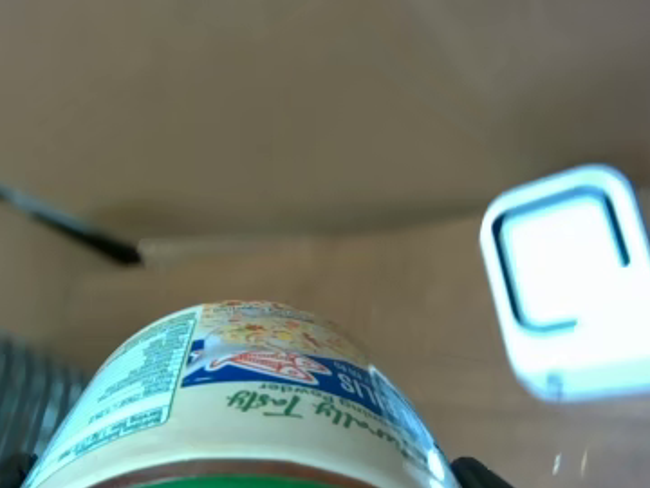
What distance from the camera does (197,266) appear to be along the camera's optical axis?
28.87 inches

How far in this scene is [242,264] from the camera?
68.3cm

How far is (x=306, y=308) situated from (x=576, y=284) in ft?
0.926

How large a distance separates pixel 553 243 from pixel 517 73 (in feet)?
0.345

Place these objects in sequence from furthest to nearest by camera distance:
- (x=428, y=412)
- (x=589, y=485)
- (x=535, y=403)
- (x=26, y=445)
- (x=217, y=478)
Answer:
1. (x=26, y=445)
2. (x=428, y=412)
3. (x=535, y=403)
4. (x=589, y=485)
5. (x=217, y=478)

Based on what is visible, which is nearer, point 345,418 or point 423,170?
point 345,418

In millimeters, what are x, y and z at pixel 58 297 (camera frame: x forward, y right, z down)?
(930, -446, 89)

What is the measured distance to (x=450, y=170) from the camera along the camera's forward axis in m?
0.476

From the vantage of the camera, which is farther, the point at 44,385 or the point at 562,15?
the point at 44,385

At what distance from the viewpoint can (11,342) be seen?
55.0 cm

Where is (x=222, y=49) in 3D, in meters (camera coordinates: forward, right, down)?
(0.402, -0.071, -0.133)

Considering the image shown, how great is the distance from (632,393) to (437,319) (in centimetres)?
15.1

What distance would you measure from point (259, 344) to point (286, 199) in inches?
19.22

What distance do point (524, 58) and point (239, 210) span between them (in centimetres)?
33.8

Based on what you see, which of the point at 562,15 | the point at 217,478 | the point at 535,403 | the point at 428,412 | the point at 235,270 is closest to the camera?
the point at 217,478

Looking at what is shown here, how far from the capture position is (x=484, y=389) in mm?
450

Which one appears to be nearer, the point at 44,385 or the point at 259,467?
the point at 259,467

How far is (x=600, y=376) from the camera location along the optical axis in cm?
37.5

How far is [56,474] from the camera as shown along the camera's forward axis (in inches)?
2.76

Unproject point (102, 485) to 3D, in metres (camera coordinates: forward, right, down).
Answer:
(0.065, -0.026, 0.028)

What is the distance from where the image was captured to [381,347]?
0.519m

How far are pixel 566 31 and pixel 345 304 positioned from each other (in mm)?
305

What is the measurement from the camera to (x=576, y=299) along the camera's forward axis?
1.206 ft
